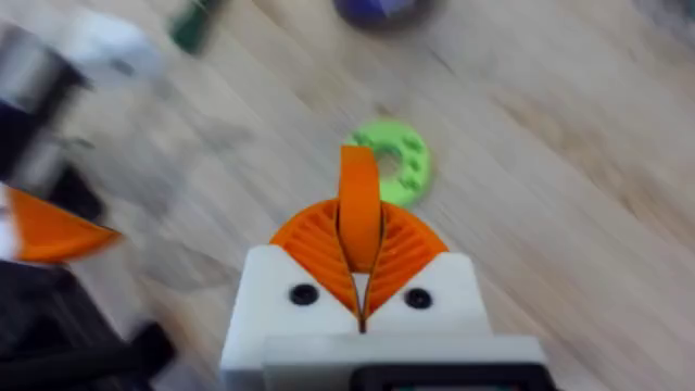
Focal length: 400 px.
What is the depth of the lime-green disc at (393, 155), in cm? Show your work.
Physical size: about 9.2 cm
Opposite edges: (372, 122), (420, 197)
Size in pixels = sqrt((420 - 372)^2 + (197 - 122)^2) = 89 px
Depth = focal length * physical size / size in pixels = 400 * 9.2 / 89 = 41.3 cm
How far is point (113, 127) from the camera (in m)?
0.470
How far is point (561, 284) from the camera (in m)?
0.370
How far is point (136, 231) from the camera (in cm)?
43.8
